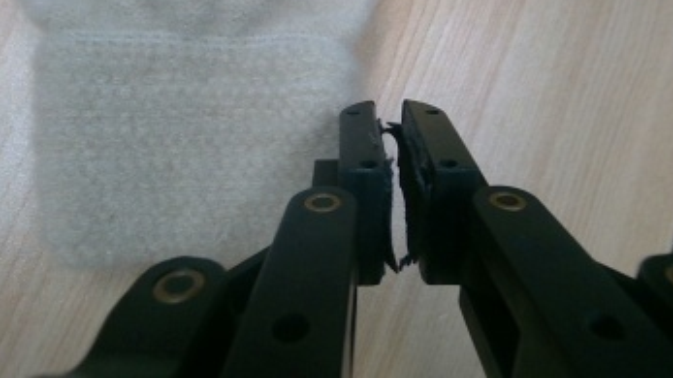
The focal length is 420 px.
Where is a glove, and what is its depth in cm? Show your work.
Location: (198, 8)
Endpoints: (35, 89), (355, 89)
Span in pixels = 355 - 35 = 320 px
True span ≈ 7.8 cm
Distance from the camera = focal length · true span / span in pixels = 420 · 7.8 / 320 = 10.2 cm
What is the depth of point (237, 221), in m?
0.097
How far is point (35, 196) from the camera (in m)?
0.104
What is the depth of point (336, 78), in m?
0.105
